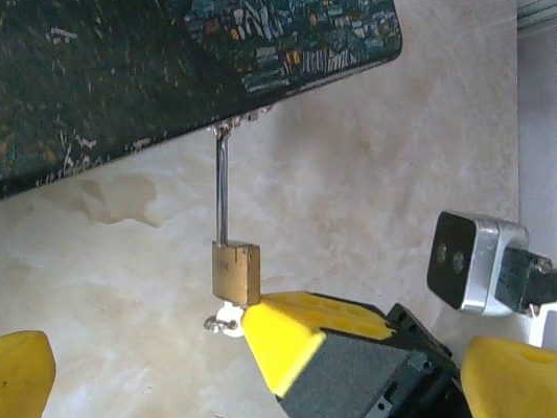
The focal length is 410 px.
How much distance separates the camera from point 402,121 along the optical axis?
1.309ft

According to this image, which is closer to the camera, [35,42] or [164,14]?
[35,42]

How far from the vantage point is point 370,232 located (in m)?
0.352

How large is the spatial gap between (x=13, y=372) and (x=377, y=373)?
0.430ft

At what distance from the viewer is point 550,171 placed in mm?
665

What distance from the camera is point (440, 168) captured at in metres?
0.448

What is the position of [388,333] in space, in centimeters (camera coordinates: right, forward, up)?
(4.7, 17.9, -5.4)

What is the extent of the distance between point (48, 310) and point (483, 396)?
0.170 m

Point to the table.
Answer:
(397, 160)

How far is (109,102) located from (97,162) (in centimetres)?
1.8

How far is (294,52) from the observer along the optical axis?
0.559 feet

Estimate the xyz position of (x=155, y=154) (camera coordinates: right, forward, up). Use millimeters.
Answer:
(-66, 217, 29)

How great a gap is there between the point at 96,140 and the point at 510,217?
0.607m

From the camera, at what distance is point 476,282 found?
0.174m

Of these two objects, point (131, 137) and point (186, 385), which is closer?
point (131, 137)

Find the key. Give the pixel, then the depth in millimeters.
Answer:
[223, 320], 188 millimeters

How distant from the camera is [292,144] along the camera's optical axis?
0.956 ft

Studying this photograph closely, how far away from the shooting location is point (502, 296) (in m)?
0.169

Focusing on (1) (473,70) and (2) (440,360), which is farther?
(1) (473,70)
